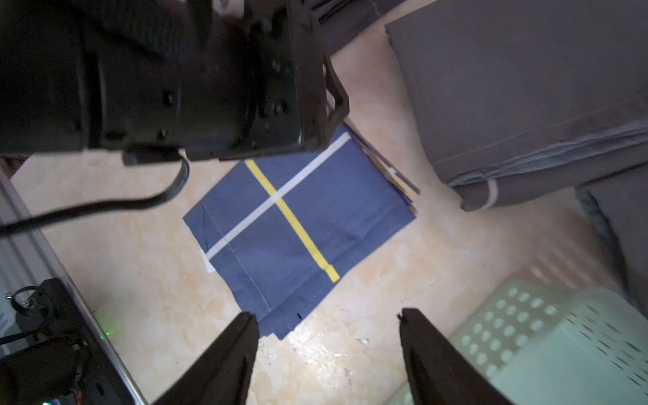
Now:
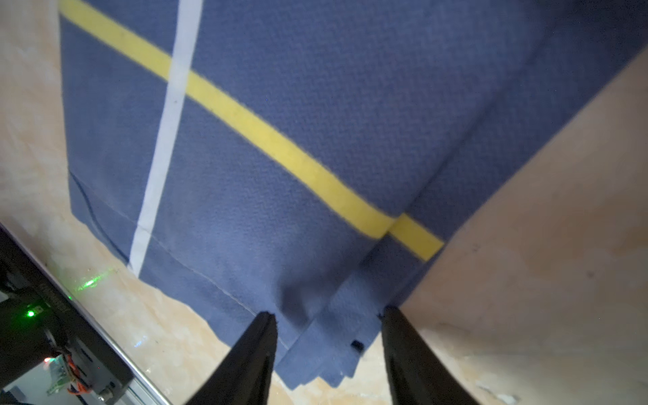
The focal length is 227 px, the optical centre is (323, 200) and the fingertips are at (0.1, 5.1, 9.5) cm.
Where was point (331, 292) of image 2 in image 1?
[298, 287]
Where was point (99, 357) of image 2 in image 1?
[114, 388]
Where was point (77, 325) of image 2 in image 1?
[102, 362]
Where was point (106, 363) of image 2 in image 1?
[118, 393]
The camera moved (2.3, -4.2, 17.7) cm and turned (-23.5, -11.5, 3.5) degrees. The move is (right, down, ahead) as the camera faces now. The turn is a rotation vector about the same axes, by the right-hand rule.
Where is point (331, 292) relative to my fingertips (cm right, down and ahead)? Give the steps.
Match in image 1: (298, 287)
Lens distortion: small, but non-square pixels can throw off triangulation
Estimated depth: about 9.4 cm
Right of the camera: about 0.3 cm
Down from the camera: about 3.5 cm
From the fingertips = (right, down, depth) - fingertips = (0.3, 3.5, 9.4) - (0.1, 5.1, 9.5) = (0.2, -1.6, -0.1) cm
Between the fingers? maybe
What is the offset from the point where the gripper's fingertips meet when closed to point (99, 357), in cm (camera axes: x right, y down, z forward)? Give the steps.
Match in image 1: (114, 388)
Lens distortion: small
Without the rotation = (114, 388) rotated by (23.5, 11.5, -3.5) degrees = (220, 260)
Parallax in x = 220 - 99 = 121 px
Pixels from centre = 220 - 323 = -103 px
Depth = (focal length * move right - pixels from centre * move ahead) / parallax = (227 * 2.3 - (-103) * 17.7) / 121 = (522.1 - (-1823.1)) / 121 = 2345.2 / 121 = 19.4 cm
Right of the camera: about -19.3 cm
Down from the camera: about 12.6 cm
From the fingertips = (right, down, depth) - fingertips = (-19.3, 12.6, 19.4) - (0.1, 5.1, 9.5) = (-19.4, 7.5, 9.9) cm
Between the fingers? no
